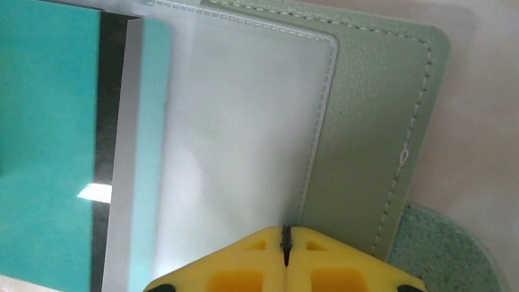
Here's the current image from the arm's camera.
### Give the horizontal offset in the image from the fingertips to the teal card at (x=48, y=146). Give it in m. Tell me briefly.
0.068 m to the left or so.

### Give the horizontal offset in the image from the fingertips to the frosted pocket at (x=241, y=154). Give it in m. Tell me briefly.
0.012 m to the left or so.

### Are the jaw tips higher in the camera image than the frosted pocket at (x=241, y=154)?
No.

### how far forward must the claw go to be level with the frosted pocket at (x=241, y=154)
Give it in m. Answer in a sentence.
I'd say 0.008 m.

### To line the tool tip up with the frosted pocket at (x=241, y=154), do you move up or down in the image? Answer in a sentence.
I'd say up.

